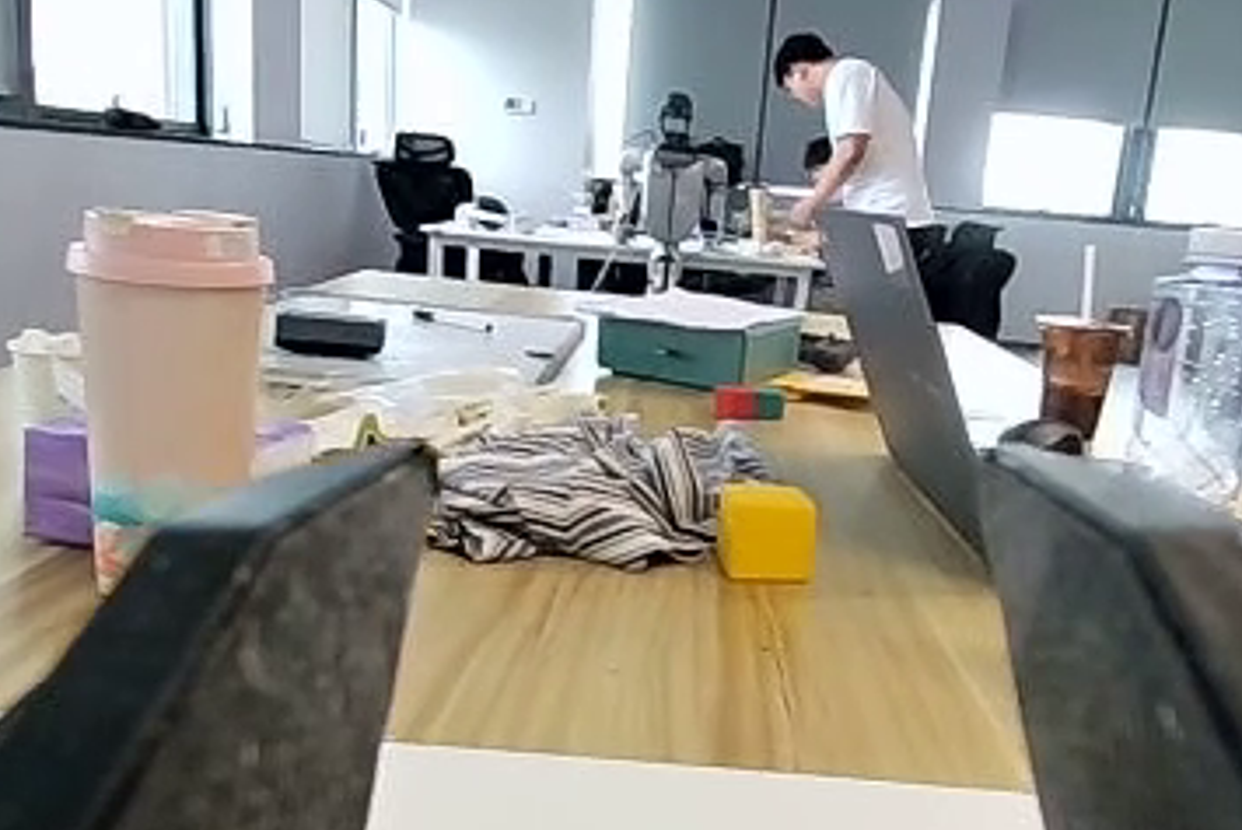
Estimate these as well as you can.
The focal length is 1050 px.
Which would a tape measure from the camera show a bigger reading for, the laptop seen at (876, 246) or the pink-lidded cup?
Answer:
The laptop.
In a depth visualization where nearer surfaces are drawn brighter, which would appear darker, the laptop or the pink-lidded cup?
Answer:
The laptop.
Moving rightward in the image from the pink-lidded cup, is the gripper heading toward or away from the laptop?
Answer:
Toward.
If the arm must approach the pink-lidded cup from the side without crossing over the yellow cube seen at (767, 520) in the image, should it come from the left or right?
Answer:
Left.
